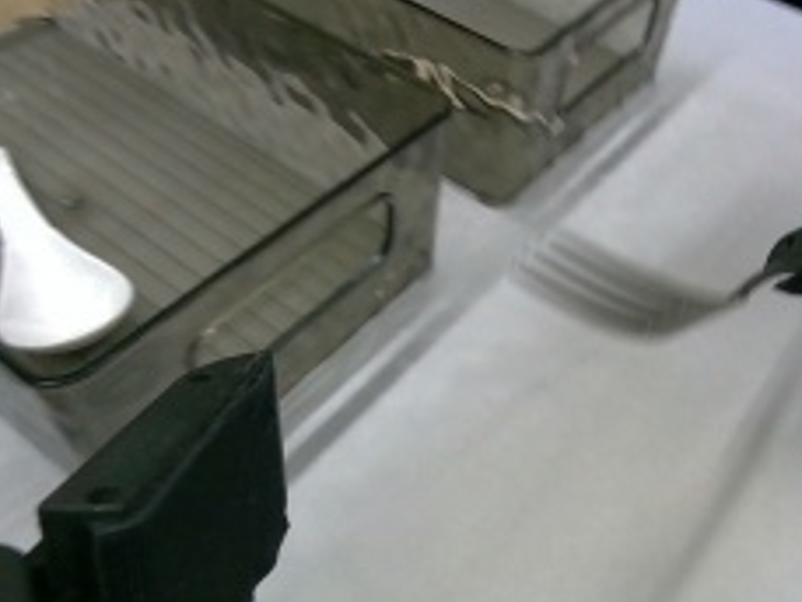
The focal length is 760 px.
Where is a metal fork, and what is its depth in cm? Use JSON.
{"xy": [618, 295], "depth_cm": 31.2}
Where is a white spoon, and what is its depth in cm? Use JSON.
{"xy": [64, 295], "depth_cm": 25.6}
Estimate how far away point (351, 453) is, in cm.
25.4
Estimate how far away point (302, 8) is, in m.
0.322
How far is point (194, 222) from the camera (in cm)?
30.6
